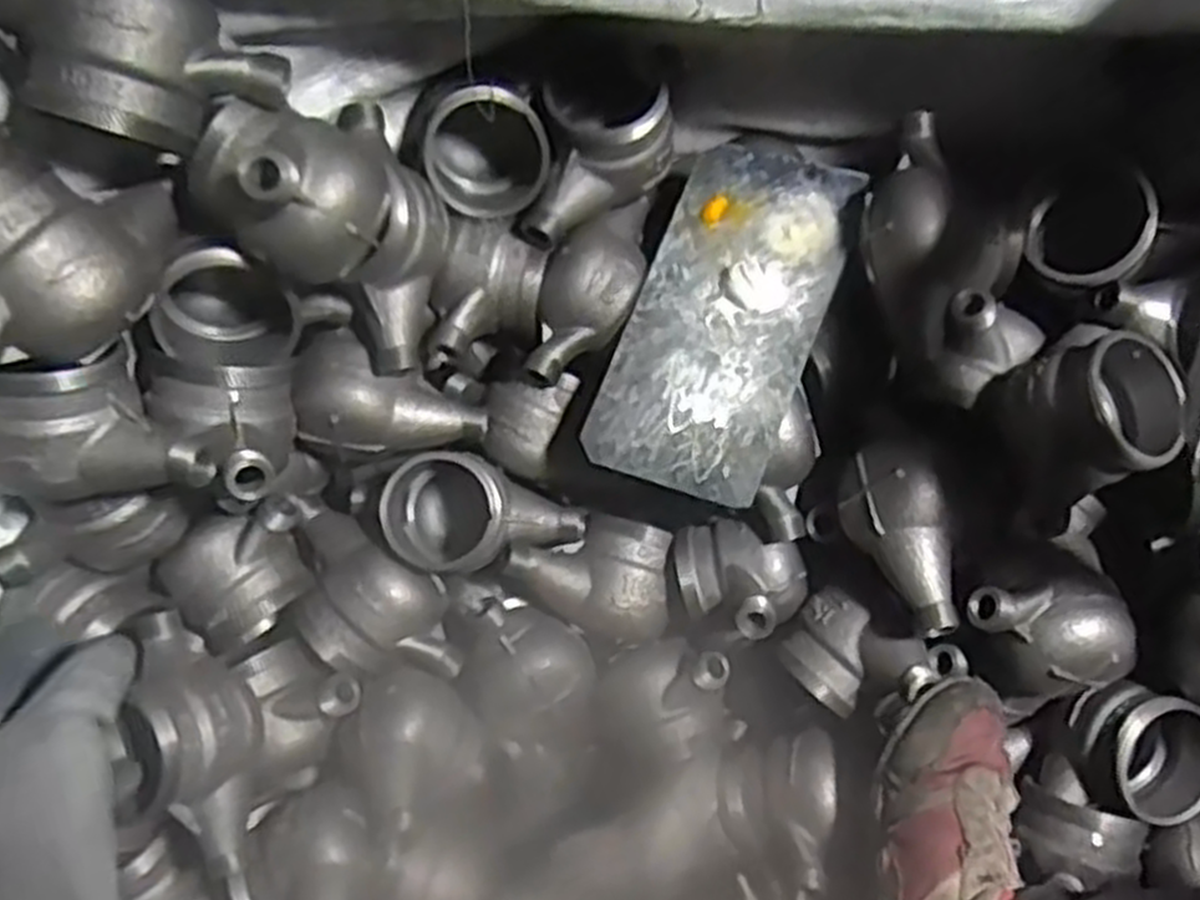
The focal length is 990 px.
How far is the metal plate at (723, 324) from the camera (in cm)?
63.6
